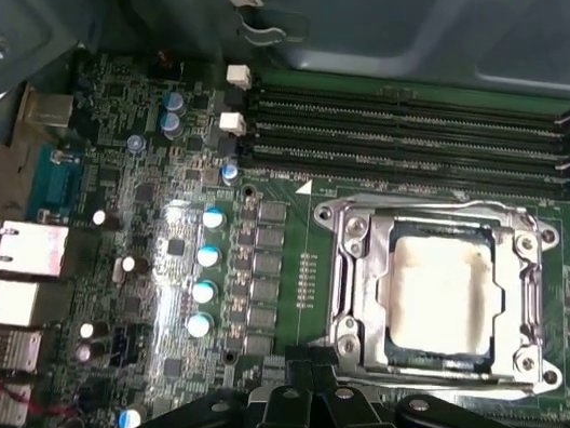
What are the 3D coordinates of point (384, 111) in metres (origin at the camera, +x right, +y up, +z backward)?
(0.044, 0.045, -0.185)

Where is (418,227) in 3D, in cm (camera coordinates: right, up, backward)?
(5.5, -0.5, -17.5)

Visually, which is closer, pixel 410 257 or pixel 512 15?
pixel 512 15

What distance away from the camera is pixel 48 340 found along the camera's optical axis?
0.527 ft

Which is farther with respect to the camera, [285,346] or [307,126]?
[307,126]

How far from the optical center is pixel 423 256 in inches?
6.70

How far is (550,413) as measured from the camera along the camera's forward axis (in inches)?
6.67

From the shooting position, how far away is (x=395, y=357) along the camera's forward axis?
168 millimetres

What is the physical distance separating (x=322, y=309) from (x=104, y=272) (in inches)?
3.54

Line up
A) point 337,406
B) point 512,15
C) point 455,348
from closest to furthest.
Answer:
1. point 337,406
2. point 512,15
3. point 455,348

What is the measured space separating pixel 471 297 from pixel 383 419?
0.264 feet

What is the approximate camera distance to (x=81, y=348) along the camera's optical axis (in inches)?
6.20

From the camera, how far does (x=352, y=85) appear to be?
7.43 inches

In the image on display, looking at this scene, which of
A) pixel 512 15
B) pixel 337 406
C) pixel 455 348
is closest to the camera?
pixel 337 406

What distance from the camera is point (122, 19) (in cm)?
15.8

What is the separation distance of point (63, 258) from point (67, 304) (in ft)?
0.102

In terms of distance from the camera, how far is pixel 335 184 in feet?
0.597

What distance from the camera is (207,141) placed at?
0.600ft

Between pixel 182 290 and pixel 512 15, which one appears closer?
pixel 512 15

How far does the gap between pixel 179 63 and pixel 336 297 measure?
0.404 ft

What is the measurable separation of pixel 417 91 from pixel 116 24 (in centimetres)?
12.9

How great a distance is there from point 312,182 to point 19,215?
0.377 ft

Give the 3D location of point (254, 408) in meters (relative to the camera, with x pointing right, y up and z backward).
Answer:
(-0.008, -0.051, -0.113)
